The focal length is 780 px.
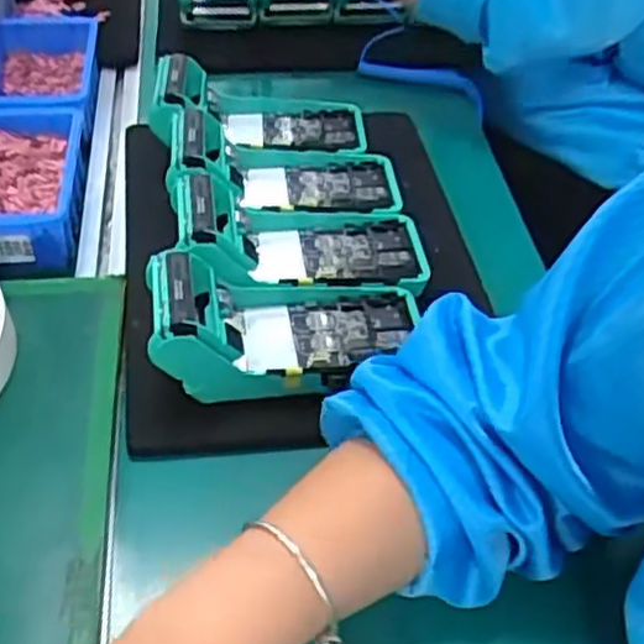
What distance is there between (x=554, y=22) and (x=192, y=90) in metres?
0.29

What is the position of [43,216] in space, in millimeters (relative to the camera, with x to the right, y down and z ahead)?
(-191, -71, 527)

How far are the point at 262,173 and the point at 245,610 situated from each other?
0.40 metres

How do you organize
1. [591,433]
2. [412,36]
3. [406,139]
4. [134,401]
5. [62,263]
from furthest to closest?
[412,36], [406,139], [62,263], [134,401], [591,433]

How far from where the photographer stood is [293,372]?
18.16 inches

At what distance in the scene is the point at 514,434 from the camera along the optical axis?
0.35m

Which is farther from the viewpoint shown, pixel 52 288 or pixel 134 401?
pixel 52 288

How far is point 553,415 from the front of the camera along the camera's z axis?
0.34m

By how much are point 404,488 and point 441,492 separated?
0.054 feet

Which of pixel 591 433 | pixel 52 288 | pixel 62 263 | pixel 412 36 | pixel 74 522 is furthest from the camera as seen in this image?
pixel 412 36

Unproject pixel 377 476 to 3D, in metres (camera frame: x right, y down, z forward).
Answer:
(0.025, 0.072, 0.361)

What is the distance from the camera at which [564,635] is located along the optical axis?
390 millimetres

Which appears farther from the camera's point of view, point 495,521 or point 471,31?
point 471,31

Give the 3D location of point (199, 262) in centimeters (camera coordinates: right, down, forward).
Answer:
(-7.5, -3.5, 47.7)

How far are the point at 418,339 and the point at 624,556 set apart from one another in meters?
0.15

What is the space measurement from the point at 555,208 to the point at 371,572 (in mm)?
619

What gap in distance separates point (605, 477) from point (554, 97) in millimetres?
563

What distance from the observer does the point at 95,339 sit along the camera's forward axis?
0.49 metres

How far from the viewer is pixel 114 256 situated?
0.58 metres

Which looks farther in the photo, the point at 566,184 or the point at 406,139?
the point at 566,184

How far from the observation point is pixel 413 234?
579 mm

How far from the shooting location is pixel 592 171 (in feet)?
2.88

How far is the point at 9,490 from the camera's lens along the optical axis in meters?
0.41
